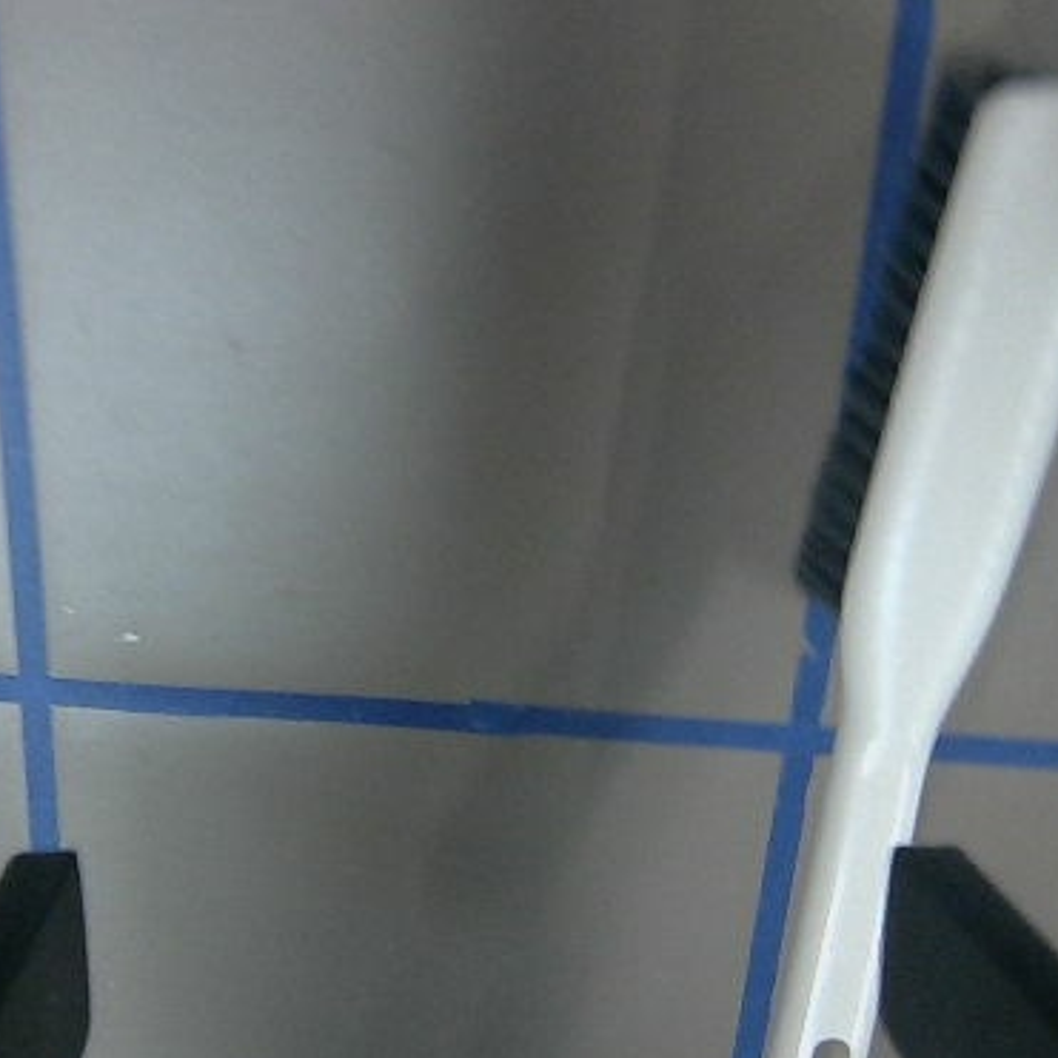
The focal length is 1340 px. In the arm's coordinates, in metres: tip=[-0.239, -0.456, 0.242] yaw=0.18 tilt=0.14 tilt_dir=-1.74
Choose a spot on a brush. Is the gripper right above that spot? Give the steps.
Brush: at (1028, 181)
Where the gripper would land: (483, 407)
Offset right in the picture ~ 0.120 m
Offset up in the picture ~ 0.066 m
Picture right, in the arm's axes = (cos(yaw), sin(yaw)) = (cos(0.18), sin(0.18)) = (0.984, 0.179)
Picture up, in the arm's axes = (-sin(yaw), cos(yaw)) = (-0.179, 0.984)
Move = offset right * picture right + offset up * picture up = 0.120 * (0.984, 0.179) + 0.066 * (-0.179, 0.984) = (0.106, 0.086) m
New position = tip + move = (-0.239, -0.456) + (0.106, 0.086) = (-0.133, -0.370) m
Length of the move = sqrt(0.106**2 + 0.086**2) = 0.136 m
Lined up (within 0.02 m)? 0.136 >= 0.02, so no
